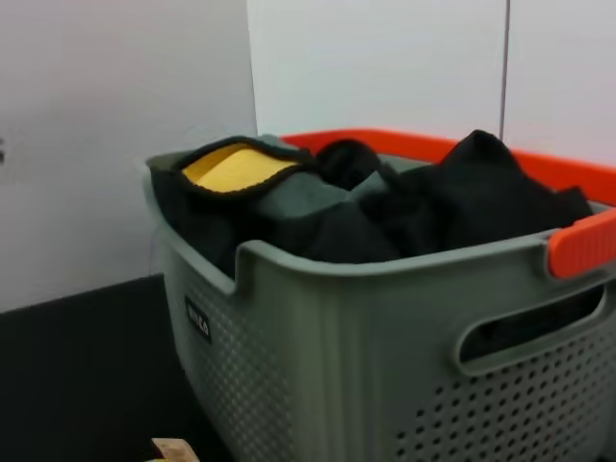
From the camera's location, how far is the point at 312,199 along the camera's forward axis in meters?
0.45

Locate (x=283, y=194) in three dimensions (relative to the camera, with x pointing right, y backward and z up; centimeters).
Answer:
(-2.4, -44.7, 2.9)

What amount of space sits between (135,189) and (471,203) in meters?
0.52

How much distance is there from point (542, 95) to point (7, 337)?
22.32 inches

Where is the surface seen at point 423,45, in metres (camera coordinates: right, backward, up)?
(0.099, -0.537, 0.171)

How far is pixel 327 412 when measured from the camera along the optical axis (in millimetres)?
282

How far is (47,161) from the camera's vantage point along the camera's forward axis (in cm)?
67.2

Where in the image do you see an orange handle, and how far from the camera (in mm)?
[582,242], 286 mm

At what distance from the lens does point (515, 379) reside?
30.8 centimetres

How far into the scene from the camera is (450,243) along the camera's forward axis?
324 mm

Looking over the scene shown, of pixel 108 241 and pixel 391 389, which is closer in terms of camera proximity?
pixel 391 389

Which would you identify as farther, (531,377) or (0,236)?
(0,236)

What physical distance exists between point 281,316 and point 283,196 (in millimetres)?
176

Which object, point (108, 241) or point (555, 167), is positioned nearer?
point (555, 167)

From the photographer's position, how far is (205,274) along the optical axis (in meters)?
0.35

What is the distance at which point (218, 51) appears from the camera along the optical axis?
2.441 ft

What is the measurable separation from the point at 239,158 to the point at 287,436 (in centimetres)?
25.6

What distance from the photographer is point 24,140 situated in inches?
25.77
